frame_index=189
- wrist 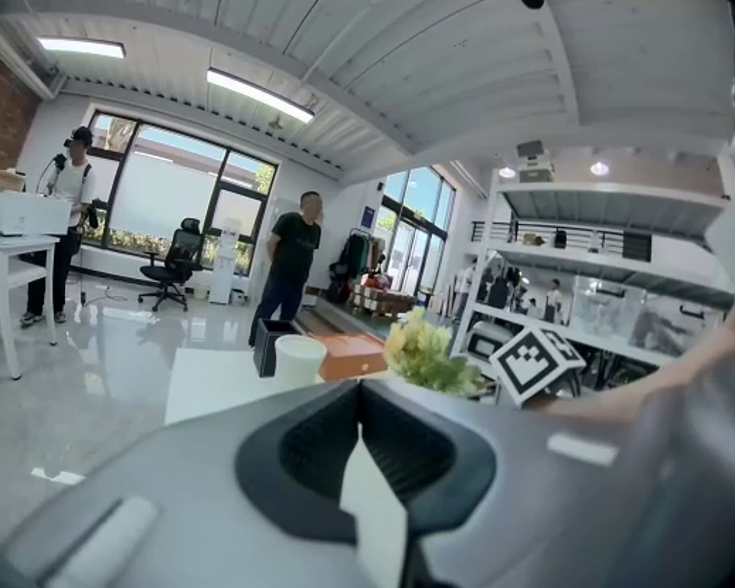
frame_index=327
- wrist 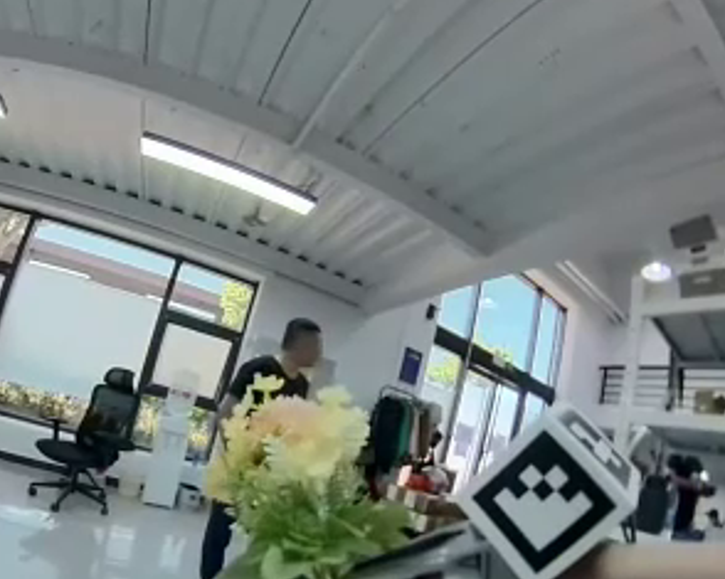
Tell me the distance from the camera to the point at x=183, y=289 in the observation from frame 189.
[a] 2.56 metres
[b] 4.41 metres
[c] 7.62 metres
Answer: a
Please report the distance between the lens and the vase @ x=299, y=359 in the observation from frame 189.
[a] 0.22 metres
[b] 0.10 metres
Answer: a
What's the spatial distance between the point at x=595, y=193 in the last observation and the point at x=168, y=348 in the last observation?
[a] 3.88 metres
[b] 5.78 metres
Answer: a
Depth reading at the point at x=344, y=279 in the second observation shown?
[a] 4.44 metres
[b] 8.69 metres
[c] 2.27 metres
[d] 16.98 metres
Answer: a
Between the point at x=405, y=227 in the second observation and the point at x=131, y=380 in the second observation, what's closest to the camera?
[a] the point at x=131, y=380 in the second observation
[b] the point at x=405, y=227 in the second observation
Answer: a
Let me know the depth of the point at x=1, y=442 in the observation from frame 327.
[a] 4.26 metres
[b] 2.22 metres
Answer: b
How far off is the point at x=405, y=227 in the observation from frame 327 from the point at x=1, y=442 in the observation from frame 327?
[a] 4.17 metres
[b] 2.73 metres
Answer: a
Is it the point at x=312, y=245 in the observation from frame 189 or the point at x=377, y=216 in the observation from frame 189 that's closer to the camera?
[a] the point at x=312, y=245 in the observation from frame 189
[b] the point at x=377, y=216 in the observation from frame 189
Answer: a
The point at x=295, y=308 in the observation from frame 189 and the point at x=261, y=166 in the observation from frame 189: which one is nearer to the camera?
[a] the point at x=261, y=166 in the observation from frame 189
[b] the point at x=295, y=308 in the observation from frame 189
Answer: b
